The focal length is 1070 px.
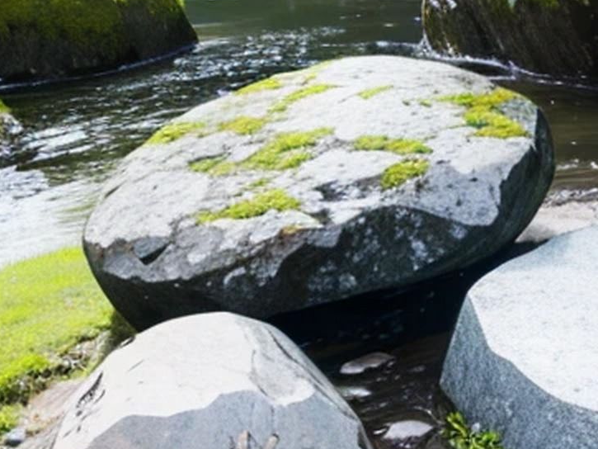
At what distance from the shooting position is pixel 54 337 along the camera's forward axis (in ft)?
18.7

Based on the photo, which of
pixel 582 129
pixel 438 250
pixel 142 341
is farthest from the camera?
pixel 582 129

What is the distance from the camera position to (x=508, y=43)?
10.9m

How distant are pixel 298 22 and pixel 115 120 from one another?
17.3 ft

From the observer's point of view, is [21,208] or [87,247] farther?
[21,208]

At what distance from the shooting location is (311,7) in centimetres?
1682

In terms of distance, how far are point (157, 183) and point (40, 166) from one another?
14.6 feet

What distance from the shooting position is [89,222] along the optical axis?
5585 mm

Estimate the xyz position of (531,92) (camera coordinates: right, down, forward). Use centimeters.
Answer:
(220, -125, 995)

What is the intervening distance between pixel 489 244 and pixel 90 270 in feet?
8.07

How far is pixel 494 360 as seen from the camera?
3.87 m

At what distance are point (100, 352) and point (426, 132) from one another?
1.98 m

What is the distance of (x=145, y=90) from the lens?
1229 centimetres

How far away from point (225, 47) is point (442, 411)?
1070 centimetres

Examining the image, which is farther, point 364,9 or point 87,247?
point 364,9

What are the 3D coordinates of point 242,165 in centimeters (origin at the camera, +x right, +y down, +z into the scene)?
(-29, -30, 554)

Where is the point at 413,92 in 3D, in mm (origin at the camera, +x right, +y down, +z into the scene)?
(659, -762, 6104)

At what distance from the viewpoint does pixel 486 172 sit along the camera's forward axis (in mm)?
5091

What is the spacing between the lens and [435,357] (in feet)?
15.9

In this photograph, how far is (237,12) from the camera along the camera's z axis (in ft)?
56.9

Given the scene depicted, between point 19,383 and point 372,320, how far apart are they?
1697 millimetres

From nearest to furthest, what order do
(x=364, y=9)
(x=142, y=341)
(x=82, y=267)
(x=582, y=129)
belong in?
1. (x=142, y=341)
2. (x=82, y=267)
3. (x=582, y=129)
4. (x=364, y=9)
